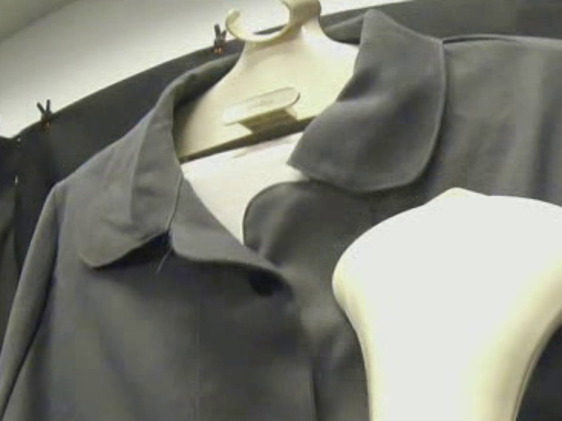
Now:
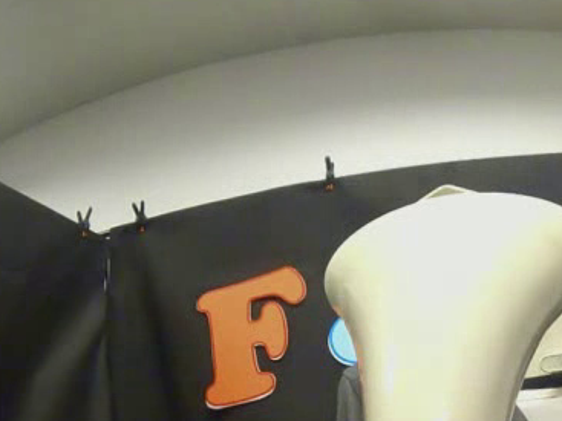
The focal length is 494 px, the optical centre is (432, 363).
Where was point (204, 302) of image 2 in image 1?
hidden
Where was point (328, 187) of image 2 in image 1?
[218, 51]
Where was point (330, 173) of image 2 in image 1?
[219, 39]
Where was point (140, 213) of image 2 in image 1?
[45, 111]
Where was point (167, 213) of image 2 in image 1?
[71, 105]
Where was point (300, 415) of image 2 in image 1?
hidden
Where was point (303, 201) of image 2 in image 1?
[199, 69]
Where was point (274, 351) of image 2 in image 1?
hidden
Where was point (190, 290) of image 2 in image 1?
hidden
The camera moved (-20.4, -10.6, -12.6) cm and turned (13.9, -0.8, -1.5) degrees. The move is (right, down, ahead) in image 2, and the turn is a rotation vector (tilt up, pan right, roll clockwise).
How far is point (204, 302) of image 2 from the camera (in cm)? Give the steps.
In image 1: hidden, so can't triangulate
Depth ≈ 105.5 cm
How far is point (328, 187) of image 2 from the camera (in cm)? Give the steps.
In image 1: (218, 51)
Lens distortion: too large to triangulate
Depth ≈ 108.7 cm
